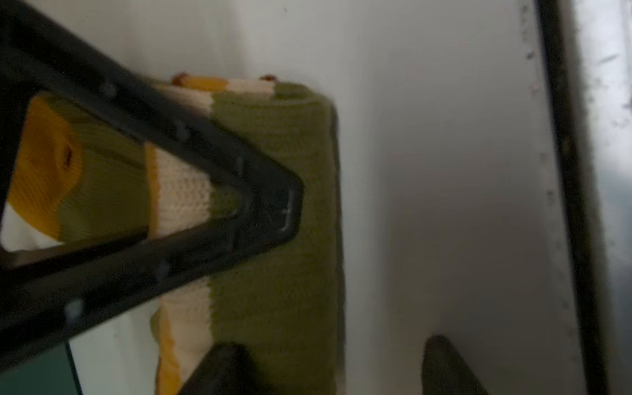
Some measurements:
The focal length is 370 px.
<question>Is pixel (576, 301) out past 16 cm from the camera? (yes/no)</question>
<answer>No</answer>
<question>Between pixel (542, 233) and pixel (396, 105), how far is it?</question>
<answer>~4.3 cm</answer>
<question>Report the depth value at pixel (176, 301).</question>
<answer>~9.2 cm</answer>
